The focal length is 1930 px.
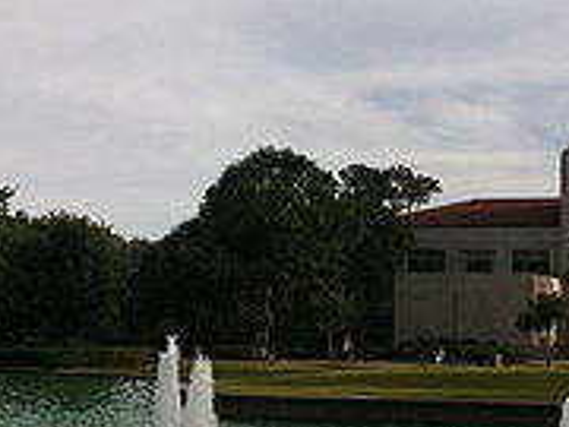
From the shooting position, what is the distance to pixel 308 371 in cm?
5874

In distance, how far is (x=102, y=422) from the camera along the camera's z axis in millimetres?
37453

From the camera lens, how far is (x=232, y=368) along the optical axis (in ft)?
203

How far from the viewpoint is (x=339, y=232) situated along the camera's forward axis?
260 ft

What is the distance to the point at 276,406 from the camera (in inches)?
1571

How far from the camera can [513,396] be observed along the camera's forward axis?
40.3 metres

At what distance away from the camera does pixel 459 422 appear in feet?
121

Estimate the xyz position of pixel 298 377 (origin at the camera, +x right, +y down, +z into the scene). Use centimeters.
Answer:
(39, 448, 5241)

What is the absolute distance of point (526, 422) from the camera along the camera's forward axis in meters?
36.2

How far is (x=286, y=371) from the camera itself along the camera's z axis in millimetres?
58719
